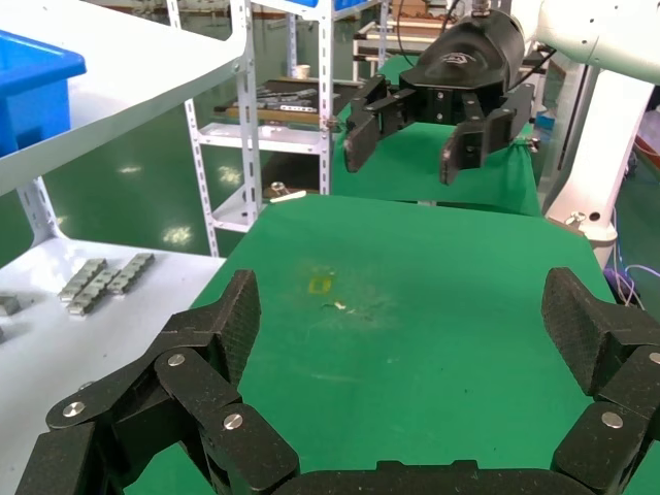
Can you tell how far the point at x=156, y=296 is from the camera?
~806 mm
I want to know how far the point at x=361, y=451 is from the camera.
~428 mm
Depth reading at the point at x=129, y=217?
~2432 mm
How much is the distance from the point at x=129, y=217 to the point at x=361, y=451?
~2298 mm
